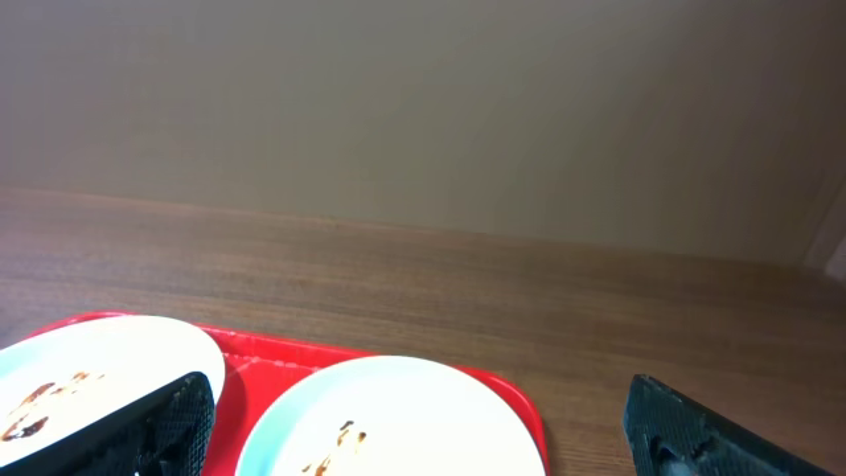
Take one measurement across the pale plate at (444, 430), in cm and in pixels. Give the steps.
Physical size ≈ 17.0 cm
Opposite edges: (263, 415), (516, 415)
Size in the image = 516 − 263 = 253 px
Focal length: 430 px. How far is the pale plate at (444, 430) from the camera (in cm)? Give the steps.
Depth = focal length × physical size / size in the image = 430 × 17.0 / 253 = 28.9 cm
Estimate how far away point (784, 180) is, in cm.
56.4
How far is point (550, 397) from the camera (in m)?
0.349
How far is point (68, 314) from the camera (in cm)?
39.8
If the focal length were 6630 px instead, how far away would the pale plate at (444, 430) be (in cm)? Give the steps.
Depth = focal length × physical size / size in the image = 6630 × 17.0 / 253 = 445.5 cm
